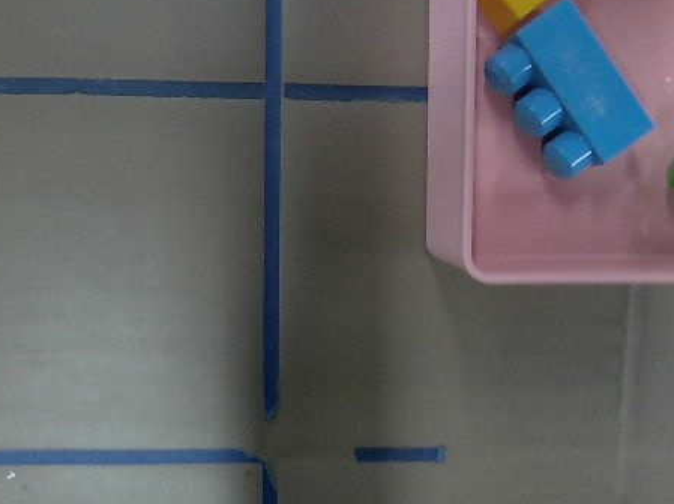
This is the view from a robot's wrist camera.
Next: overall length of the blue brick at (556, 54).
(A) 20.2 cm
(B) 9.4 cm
(B)
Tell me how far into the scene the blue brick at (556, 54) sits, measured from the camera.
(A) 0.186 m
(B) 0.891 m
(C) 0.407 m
(C)
